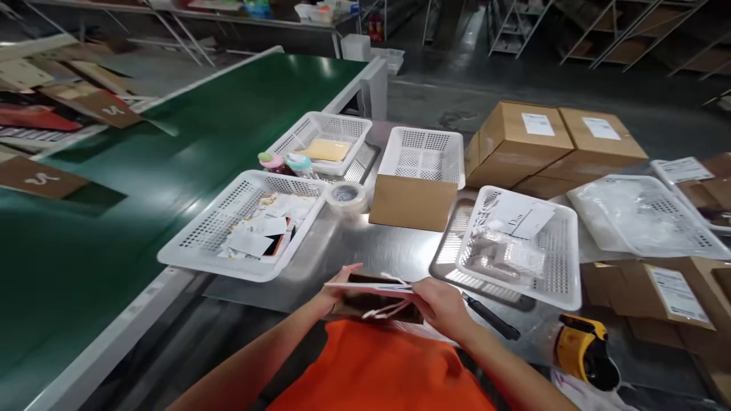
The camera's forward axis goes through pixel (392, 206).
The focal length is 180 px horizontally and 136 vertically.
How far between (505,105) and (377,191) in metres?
0.533

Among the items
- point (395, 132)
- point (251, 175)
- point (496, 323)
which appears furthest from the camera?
point (395, 132)

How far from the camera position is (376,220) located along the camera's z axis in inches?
25.31

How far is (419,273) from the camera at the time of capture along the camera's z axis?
553 mm

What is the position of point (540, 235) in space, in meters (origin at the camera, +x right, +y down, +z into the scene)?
(0.526, 0.135, 0.644)

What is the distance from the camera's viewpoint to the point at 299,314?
1.041ft

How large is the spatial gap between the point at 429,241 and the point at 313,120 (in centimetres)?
87.4

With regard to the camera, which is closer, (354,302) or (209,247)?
(354,302)

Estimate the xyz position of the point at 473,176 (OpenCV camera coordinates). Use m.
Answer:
(0.296, -0.152, 0.667)

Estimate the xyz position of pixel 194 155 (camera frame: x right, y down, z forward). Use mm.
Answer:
(-787, -274, 719)

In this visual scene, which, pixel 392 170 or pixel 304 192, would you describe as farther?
pixel 392 170

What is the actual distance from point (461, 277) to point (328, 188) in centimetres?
56.1

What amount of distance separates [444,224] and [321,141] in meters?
0.727

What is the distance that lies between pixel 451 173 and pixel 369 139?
9.639 ft

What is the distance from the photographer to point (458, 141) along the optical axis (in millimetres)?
765

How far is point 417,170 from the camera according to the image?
31.24 inches

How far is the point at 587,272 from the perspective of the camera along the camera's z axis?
55.0 cm

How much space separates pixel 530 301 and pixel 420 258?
354 mm

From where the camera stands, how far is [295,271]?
0.597m

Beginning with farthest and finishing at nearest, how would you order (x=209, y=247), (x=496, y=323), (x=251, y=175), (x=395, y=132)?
1. (x=395, y=132)
2. (x=251, y=175)
3. (x=209, y=247)
4. (x=496, y=323)

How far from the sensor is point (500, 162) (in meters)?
0.623

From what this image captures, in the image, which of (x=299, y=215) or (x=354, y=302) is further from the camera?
(x=299, y=215)

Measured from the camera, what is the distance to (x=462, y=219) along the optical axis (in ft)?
2.289
